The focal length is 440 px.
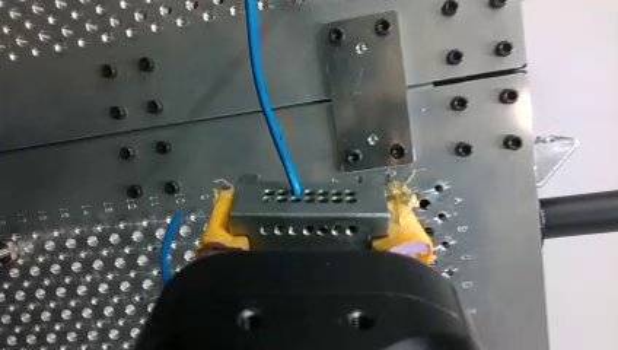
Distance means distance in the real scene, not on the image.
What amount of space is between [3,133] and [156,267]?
0.167 m

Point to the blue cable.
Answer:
(266,102)

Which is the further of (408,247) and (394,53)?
(394,53)

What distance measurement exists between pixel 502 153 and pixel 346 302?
0.885ft

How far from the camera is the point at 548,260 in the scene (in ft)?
1.093

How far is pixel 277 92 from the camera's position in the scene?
0.333m

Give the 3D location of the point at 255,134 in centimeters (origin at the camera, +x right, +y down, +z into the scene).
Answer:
(-4.1, -3.9, 32.8)

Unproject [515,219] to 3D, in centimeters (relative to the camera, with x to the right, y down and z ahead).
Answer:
(14.7, 2.3, 31.7)

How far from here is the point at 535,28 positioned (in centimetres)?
31.0

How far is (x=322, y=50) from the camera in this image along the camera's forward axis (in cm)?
32.2

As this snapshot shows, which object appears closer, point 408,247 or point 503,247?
point 408,247

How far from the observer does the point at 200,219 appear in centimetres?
34.0

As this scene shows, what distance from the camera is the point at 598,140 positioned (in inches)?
12.49

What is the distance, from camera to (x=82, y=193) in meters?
0.353

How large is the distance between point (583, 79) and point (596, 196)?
8.6cm

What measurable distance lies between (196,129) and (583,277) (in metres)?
0.313

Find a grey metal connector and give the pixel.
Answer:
(311, 204)

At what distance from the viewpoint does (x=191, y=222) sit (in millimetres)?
341
